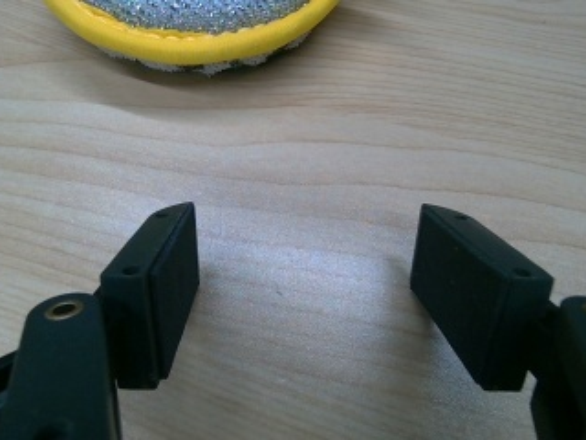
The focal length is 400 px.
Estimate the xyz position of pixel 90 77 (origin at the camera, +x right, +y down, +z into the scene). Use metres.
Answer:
(-0.074, -0.052, 0.141)

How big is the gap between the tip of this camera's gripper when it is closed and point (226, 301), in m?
0.027

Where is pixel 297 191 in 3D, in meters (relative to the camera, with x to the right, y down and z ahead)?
(0.001, -0.009, 0.123)

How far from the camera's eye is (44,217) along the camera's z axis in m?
0.114

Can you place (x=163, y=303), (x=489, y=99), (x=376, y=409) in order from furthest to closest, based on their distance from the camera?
(x=489, y=99), (x=376, y=409), (x=163, y=303)

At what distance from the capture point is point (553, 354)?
65 mm

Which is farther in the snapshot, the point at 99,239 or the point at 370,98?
the point at 370,98

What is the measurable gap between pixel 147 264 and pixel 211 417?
4.7cm

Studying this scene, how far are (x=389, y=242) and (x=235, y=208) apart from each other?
46 mm

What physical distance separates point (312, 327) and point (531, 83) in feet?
0.405

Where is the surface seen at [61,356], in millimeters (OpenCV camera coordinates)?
(-32, 19, 53)

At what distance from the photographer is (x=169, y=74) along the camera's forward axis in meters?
0.143

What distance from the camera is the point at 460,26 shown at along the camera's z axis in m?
0.164

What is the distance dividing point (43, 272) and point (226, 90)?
0.083 meters

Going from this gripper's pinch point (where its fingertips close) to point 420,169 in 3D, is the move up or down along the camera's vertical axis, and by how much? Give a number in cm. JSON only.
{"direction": "up", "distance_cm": 2.3}

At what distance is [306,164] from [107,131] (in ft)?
0.221

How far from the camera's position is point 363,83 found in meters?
0.145

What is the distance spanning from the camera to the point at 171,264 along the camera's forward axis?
7.5 cm

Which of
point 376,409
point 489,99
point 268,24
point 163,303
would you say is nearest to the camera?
point 163,303

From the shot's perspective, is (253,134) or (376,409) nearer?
(376,409)

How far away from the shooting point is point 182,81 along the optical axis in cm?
14.2

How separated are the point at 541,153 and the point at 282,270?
0.096 metres

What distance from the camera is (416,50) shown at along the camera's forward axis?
0.510ft

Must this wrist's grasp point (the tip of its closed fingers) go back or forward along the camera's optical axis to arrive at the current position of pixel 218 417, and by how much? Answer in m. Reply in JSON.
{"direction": "back", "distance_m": 0.020}

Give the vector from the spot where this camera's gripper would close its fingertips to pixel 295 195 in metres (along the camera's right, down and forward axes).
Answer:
(-0.003, -0.014, 0.009)

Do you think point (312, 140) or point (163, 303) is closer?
point (163, 303)

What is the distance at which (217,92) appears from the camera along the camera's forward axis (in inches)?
5.52
